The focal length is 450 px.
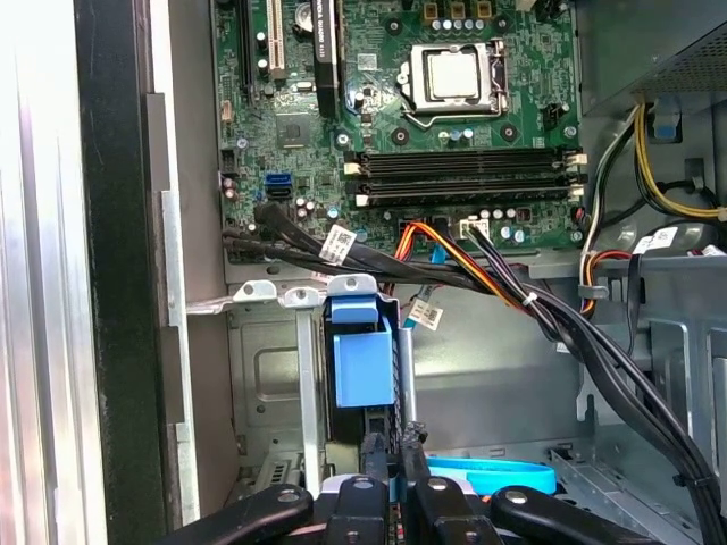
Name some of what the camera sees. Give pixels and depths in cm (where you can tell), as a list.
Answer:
- bundled black cables (567, 330)
- grey metal cage (268, 397): 31.2 cm
- disk (360, 365): 16.1 cm

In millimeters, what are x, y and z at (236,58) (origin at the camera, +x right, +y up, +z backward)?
(-84, 146, -297)

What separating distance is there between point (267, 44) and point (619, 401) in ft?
0.954

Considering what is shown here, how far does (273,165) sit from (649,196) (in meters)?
0.245

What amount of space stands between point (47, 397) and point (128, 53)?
270 millimetres

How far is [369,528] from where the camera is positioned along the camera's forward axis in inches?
3.55

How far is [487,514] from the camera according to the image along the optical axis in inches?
4.14

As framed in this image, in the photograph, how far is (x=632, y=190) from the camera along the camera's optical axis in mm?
320

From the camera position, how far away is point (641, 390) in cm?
22.0

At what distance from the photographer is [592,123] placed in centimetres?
32.3

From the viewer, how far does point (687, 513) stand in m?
0.230

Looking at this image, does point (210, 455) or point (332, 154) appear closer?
point (210, 455)

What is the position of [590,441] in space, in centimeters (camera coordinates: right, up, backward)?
(16.5, -11.9, -32.4)

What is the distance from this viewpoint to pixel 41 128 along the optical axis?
30.7 cm

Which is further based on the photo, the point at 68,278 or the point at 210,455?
the point at 68,278

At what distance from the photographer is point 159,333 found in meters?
0.143

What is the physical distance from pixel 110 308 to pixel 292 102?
206 mm

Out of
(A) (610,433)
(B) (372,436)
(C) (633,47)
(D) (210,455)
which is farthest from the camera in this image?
(A) (610,433)
